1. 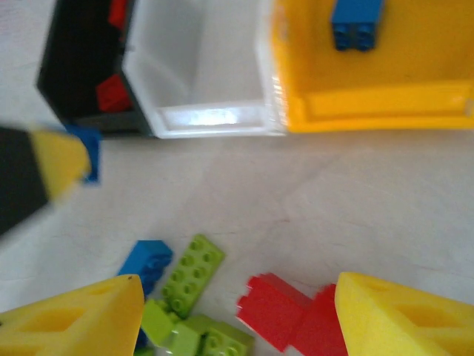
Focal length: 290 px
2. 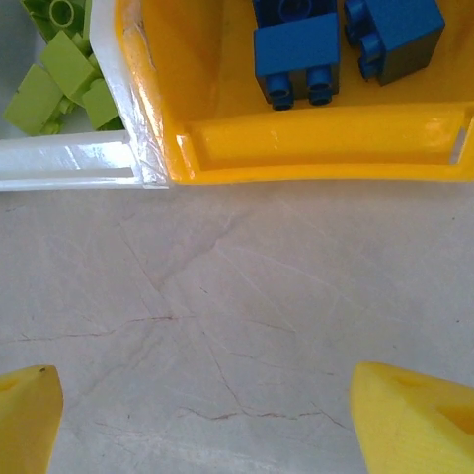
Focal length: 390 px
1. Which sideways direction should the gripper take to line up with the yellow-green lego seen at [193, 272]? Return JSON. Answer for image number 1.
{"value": "left"}
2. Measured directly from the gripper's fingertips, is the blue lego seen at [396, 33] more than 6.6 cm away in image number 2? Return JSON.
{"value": true}
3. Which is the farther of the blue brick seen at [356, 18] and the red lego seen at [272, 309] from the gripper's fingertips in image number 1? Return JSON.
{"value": "blue brick"}
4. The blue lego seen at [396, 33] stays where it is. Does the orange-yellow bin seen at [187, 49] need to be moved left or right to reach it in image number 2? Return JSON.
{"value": "right"}
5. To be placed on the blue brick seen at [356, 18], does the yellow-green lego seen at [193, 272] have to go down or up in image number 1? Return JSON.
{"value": "up"}
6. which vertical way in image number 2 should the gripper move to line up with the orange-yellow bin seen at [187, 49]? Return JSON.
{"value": "up"}
